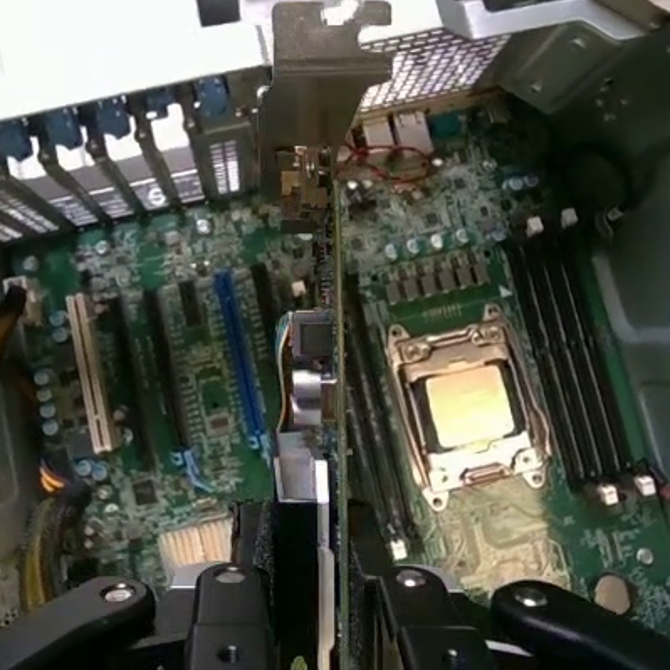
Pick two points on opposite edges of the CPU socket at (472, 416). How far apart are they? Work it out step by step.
True size ≈ 8.2 cm
Edge pixels: (454, 331), (487, 481)
Size in pixels = √((487 - 454)² + (481 - 331)²) = 154 px
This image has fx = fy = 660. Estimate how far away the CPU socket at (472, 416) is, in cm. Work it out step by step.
Distance from the camera = focal length × true size / size in pixels = 660 × 8.2 / 154 = 35.1 cm
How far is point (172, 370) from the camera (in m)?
0.36
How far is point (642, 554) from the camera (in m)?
0.35
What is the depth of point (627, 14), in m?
0.25
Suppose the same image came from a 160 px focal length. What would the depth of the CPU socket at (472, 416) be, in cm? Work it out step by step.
Distance from the camera = focal length × true size / size in pixels = 160 × 8.2 / 154 = 8.5 cm
